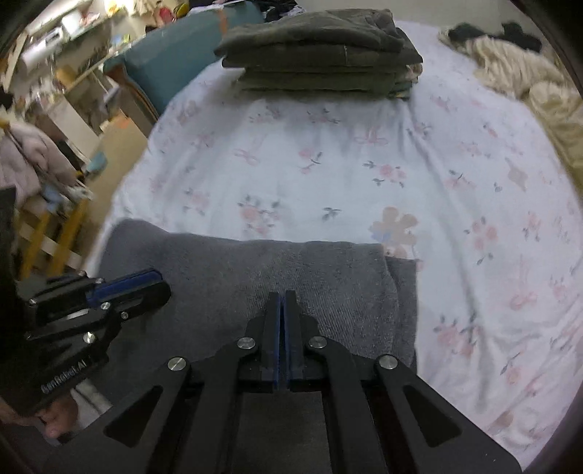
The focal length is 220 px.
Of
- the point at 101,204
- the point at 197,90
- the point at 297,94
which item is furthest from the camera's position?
the point at 101,204

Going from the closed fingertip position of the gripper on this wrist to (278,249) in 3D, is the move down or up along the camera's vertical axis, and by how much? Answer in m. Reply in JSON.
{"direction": "up", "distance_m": 0.032}

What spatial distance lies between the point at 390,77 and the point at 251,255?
13.24 inches

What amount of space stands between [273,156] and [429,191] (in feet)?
0.662

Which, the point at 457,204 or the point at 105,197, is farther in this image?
the point at 105,197

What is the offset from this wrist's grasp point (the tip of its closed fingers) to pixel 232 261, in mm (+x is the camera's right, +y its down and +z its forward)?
(-34, -24, 17)

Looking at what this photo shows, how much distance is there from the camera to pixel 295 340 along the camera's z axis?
0.267 feet

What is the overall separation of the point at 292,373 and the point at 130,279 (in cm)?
12.3

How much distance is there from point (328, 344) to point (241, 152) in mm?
286

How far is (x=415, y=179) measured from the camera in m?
0.224

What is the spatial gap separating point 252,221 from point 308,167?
9.7cm

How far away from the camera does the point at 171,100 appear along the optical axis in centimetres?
40.0

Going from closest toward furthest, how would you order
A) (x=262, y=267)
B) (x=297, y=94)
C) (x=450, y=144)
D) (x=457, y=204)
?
(x=262, y=267) → (x=457, y=204) → (x=450, y=144) → (x=297, y=94)

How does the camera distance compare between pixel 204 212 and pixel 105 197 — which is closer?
pixel 204 212

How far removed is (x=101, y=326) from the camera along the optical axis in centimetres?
8.8

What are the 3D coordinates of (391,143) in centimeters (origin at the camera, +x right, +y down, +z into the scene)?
(14.6, -13.3, 25.5)

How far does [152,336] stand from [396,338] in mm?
160

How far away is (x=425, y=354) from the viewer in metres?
0.147

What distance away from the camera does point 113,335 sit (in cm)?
9.1

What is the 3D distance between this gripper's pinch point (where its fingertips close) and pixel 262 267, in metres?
0.027

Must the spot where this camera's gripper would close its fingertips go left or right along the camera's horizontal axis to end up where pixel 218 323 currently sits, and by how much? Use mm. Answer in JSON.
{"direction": "left", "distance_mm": 40}

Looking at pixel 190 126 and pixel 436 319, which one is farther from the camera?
pixel 190 126

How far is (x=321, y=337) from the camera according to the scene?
81 millimetres

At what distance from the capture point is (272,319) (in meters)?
0.095

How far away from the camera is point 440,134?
9.41 inches

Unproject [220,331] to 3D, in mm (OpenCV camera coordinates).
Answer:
(-37, 54, 123)

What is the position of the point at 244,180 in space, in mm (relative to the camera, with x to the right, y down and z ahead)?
(-48, -78, 274)
